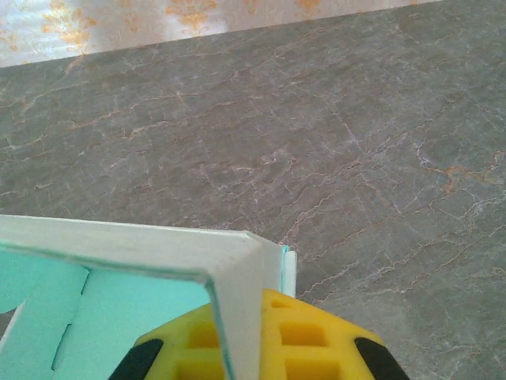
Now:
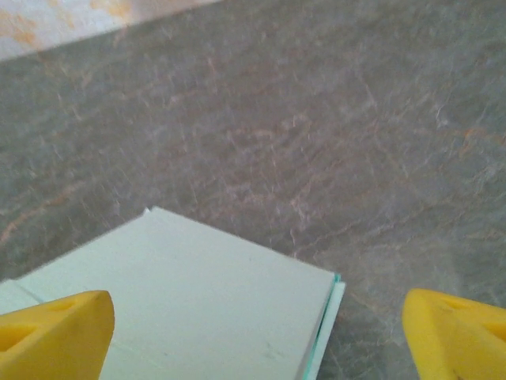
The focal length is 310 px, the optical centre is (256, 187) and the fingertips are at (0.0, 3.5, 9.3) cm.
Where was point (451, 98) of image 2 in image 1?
[428, 138]
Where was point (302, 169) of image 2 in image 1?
[288, 207]
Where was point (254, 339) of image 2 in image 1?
out of view
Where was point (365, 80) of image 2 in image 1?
[344, 119]
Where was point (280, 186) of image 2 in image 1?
[264, 225]
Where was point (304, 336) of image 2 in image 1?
out of view
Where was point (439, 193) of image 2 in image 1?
[435, 231]
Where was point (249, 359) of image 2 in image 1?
out of view
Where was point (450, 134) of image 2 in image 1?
[433, 172]
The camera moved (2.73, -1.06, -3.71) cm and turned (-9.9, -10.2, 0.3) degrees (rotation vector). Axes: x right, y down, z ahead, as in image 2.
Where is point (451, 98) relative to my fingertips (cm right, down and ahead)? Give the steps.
Same point in image 1: (428, 138)
Lens distortion: small
With the camera's turn undone = (428, 138) rotated by (9.9, 10.2, -0.3) degrees = (520, 69)
Shift in x = 520 - 451 = 69 px
Pixels from centre = 520 - 256 = 264 px
Depth = (focal length × move right - pixels from centre × move ahead) / shift = (310 × 2.73 - 264 × (-3.71)) / 69 = (846.3 - (-979.44)) / 69 = 1825.74 / 69 = 26.5 cm
Right of the camera ≈ 17.0 cm
Down from the camera ≈ -7.7 cm
Offset = (right, down, depth) - fingertips = (17.0, -7.7, 26.5) - (0.0, 3.5, 9.3) = (17.0, -11.2, 17.2) cm
Is that point where the fingertips would close? no
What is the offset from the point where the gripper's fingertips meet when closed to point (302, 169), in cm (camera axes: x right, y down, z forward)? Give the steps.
Same point in image 1: (288, 207)
Lens distortion: small
With the camera's turn undone = (288, 207) rotated by (9.9, 10.2, -0.3) degrees = (346, 153)
Shift in x = 346 - 302 = 44 px
Pixels from centre = 346 - 256 = 90 px
Depth = (focal length × move right - pixels from centre × move ahead) / shift = (310 × 2.73 - 90 × (-3.71)) / 44 = (846.3 - (-333.9)) / 44 = 1180.2 / 44 = 26.8 cm
Right of the camera = (x - centre x) × depth / focal length = (302 - 256) × 26.8 / 310 = 4.0 cm
Down from the camera = (y - centre y) × depth / focal length = (169 - 187) × 26.8 / 310 = -1.6 cm
Offset = (right, down, depth) - fingertips = (4.0, -1.6, 26.8) - (0.0, 3.5, 9.3) = (4.0, -5.1, 17.5) cm
Is that point where the fingertips would close? no
